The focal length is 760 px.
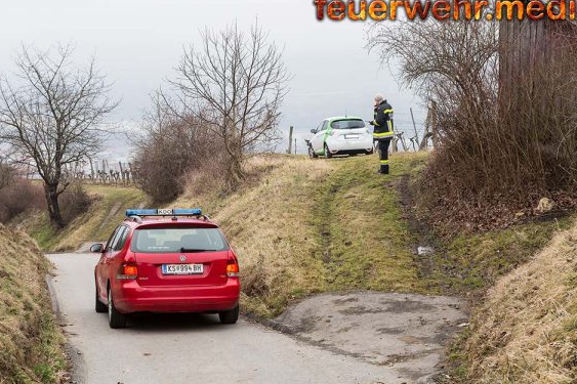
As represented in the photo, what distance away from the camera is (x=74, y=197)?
58882mm

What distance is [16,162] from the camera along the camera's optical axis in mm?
51182

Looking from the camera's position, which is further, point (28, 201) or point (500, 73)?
point (28, 201)

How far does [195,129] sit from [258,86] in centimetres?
1253

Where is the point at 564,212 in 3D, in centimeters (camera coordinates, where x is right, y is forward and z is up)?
(526, 1445, -39)

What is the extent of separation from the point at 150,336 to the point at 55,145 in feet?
143

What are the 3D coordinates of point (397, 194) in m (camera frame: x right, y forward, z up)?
(2.92, 20.37, -0.06)

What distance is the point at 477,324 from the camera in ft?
30.0

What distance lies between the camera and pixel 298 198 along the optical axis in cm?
2214

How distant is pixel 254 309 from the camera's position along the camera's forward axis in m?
13.7

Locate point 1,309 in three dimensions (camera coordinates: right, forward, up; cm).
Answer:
(-355, 942, -146)

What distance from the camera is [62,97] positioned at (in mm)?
52619

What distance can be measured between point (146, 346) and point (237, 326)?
2219mm

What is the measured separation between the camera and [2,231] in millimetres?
22673

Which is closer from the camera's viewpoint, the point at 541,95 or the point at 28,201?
the point at 541,95

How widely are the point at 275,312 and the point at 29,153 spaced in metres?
42.4

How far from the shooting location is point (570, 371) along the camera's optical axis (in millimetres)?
6235

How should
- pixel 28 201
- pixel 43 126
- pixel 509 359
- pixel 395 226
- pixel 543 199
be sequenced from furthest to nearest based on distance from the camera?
1. pixel 28 201
2. pixel 43 126
3. pixel 395 226
4. pixel 543 199
5. pixel 509 359

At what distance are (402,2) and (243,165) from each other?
1162 centimetres

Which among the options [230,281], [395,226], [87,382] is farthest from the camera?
[395,226]

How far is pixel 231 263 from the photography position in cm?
1176

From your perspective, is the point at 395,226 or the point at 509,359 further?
the point at 395,226

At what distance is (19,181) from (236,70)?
44.4 metres
